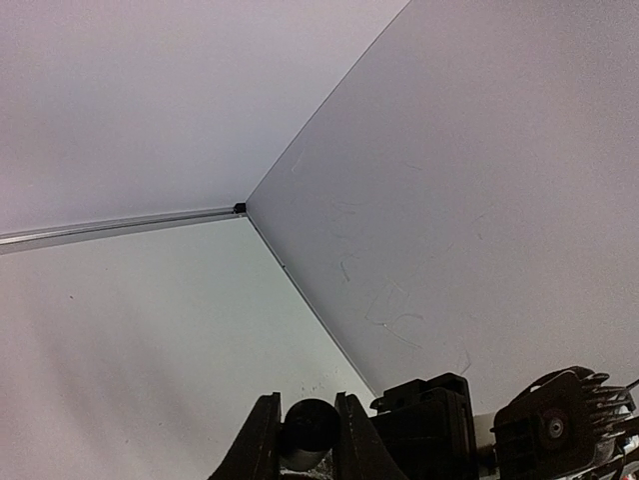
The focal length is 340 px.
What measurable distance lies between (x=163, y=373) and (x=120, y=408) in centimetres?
9.1

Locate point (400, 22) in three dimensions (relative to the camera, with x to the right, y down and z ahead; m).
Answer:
(0.183, -0.430, 0.586)

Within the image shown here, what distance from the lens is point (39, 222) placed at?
44.3 cm

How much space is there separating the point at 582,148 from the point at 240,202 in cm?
76.7

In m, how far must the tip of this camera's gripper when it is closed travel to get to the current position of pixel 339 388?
0.62

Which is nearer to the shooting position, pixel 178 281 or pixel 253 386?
pixel 253 386

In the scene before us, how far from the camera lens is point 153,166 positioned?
55.0cm

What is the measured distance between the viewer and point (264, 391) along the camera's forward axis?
1.773ft

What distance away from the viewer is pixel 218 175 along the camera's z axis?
2.305ft

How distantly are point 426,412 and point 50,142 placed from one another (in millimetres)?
515

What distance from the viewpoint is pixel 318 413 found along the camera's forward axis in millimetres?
79

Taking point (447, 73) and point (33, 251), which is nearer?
point (33, 251)

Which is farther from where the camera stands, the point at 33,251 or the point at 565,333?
the point at 565,333

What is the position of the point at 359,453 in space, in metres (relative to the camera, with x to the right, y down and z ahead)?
(0.010, 0.047, 0.062)

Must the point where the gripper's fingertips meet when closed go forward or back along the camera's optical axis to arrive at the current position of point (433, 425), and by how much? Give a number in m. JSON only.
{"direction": "forward", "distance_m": 0.039}

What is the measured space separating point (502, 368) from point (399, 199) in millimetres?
394

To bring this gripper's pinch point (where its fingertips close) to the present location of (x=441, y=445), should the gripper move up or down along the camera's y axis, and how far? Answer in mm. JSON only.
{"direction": "down", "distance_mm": 45}

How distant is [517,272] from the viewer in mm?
530

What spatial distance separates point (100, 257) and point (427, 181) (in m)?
0.60

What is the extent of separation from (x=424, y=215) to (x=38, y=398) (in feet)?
2.27

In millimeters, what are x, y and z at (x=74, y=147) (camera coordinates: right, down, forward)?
(-343, -125, 399)

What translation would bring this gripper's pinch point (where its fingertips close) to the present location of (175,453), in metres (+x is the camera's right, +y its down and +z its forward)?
(-0.188, 0.250, 0.282)

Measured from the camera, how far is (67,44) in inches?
10.98

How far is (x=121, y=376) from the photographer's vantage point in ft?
1.32

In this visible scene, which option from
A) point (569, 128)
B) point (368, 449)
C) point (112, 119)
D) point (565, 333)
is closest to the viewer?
point (368, 449)

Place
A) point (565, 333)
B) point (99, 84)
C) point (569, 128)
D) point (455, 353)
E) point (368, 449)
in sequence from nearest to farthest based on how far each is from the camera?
1. point (368, 449)
2. point (99, 84)
3. point (569, 128)
4. point (565, 333)
5. point (455, 353)

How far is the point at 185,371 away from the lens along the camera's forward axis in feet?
1.56
